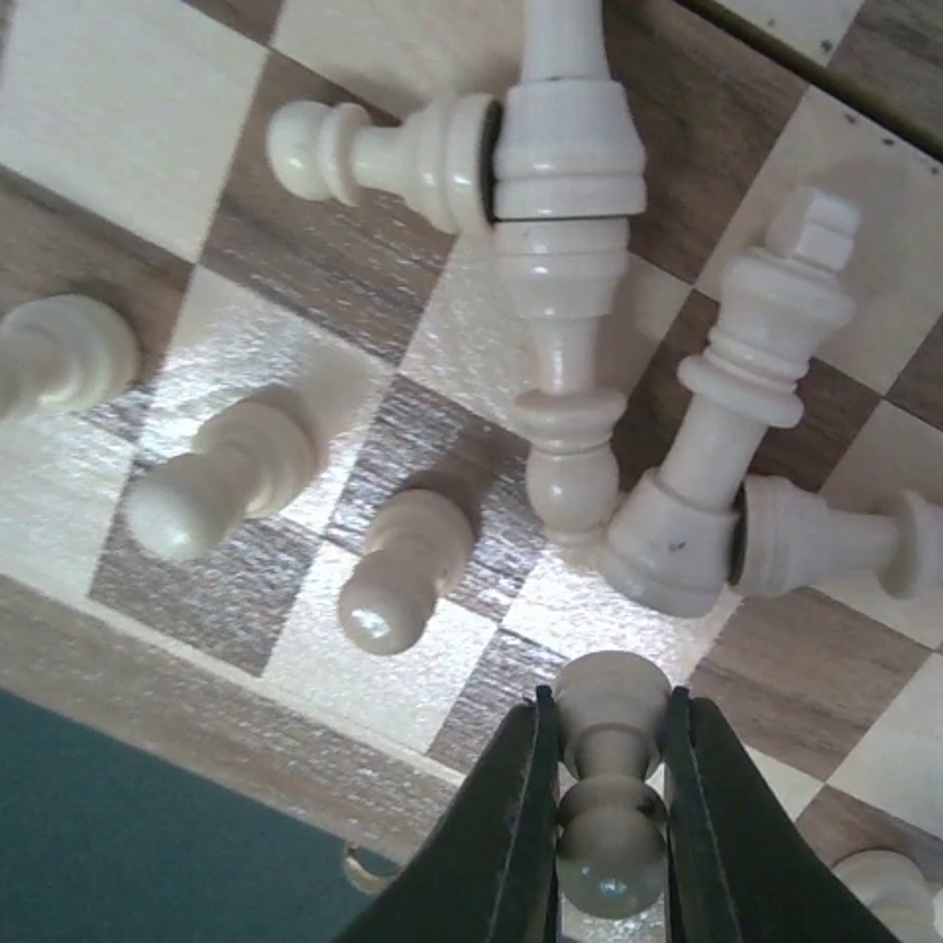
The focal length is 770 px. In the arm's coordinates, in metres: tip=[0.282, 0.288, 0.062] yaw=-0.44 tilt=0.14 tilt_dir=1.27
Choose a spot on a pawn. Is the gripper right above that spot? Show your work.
Pawn: pixel (252, 462)
Spot straight below the gripper: (609, 741)
Error right in the image ≈ -0.047 m
Error up in the image ≈ 0.032 m
Image right, in the arm's axes = (cos(yaw), sin(yaw)) = (cos(-0.44), sin(-0.44)) = (0.905, -0.426)
Image up, in the arm's axes = (-sin(yaw), cos(yaw)) = (0.426, 0.905)
Move = error right × image right + error up × image up = -0.047 × (0.905, -0.426) + 0.032 × (0.426, 0.905) = (-0.029, 0.049) m
Target = tip + move = (0.282, 0.288) + (-0.029, 0.049) = (0.253, 0.337) m
Distance to move = √((-0.029)² + 0.049²) = 0.057 m
Lined up (within 0.02 m)? 0.057 ≥ 0.02, so no
